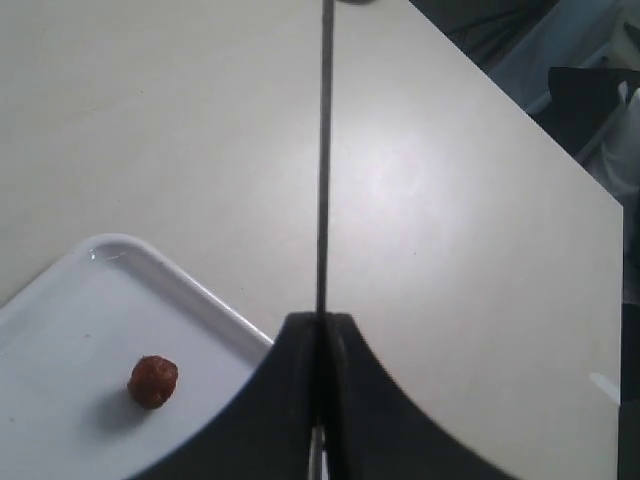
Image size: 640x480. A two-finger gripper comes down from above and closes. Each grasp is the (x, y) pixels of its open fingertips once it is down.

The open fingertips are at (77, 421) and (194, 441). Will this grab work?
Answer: No

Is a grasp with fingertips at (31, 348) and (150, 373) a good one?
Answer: No

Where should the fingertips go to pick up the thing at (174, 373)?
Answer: [[116, 354], [177, 417]]

